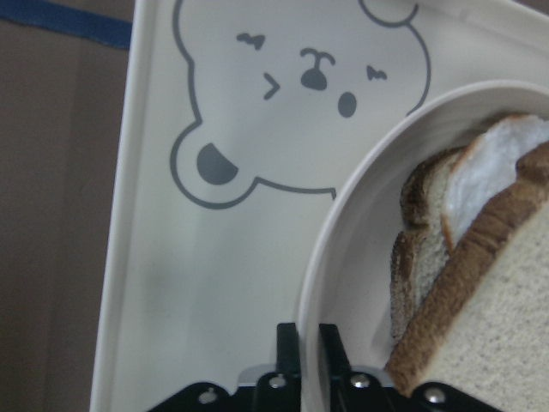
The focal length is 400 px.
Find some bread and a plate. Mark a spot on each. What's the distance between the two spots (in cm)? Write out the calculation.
Bread: at (420, 253), depth ≈ 16.7 cm
Plate: at (346, 293), depth ≈ 17.4 cm
Difference in the image plane ≈ 3.5 cm
Depth difference = 17.4 - 16.7 = 0.7 cm
Distance = √(difference in the image plane² + depth difference²) = √(3.5² + 0.7²) = 3.6 cm
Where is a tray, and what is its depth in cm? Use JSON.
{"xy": [258, 100], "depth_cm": 15.9}
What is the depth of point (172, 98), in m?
0.148
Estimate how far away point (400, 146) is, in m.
0.171
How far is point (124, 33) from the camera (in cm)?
14.0
